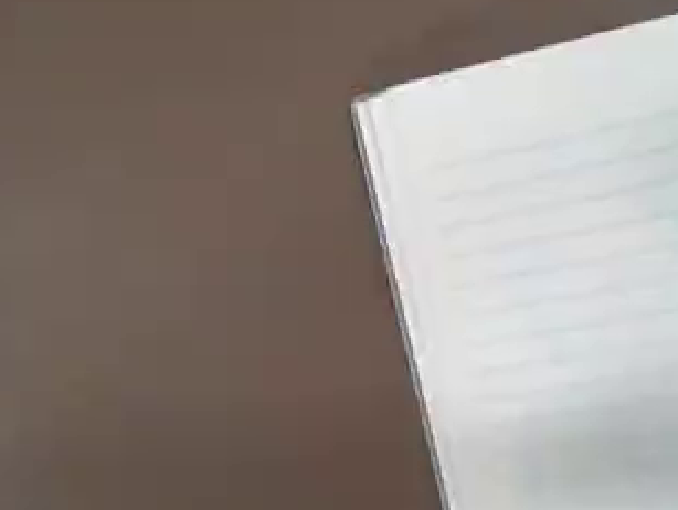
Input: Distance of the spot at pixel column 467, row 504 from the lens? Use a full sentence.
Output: Seen from the camera, the spot at pixel column 467, row 504 lies at a depth of 0.23 metres.
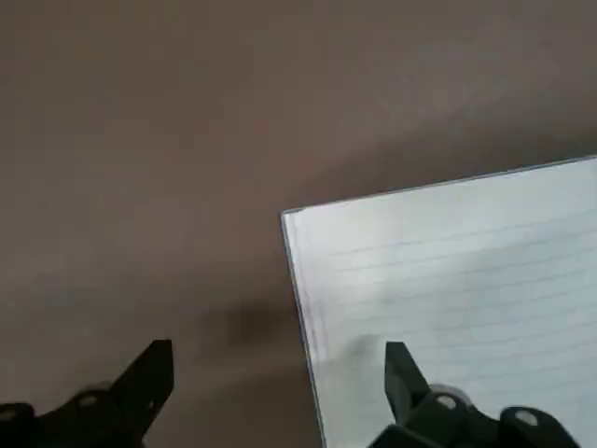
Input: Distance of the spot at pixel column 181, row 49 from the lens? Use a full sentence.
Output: Seen from the camera, the spot at pixel column 181, row 49 lies at a depth of 0.17 metres.
